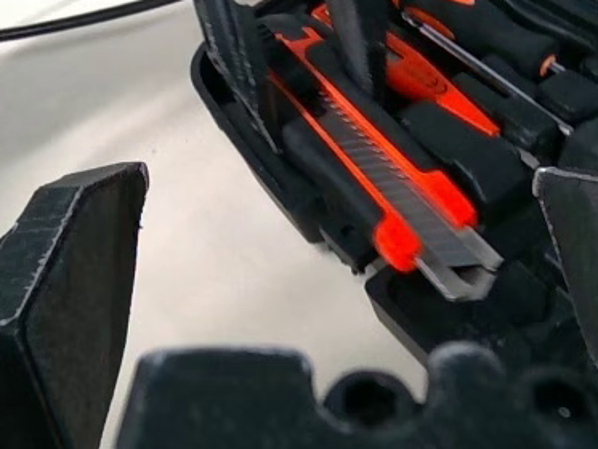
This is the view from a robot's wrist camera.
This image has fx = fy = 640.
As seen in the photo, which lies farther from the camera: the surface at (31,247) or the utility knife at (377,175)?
The utility knife at (377,175)

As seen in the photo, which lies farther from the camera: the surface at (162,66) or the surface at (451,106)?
The surface at (162,66)

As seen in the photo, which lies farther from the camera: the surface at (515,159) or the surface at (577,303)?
The surface at (515,159)

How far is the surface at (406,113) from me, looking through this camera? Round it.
0.24m

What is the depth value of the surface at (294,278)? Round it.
0.23m

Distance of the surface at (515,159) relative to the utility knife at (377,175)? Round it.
0.05m

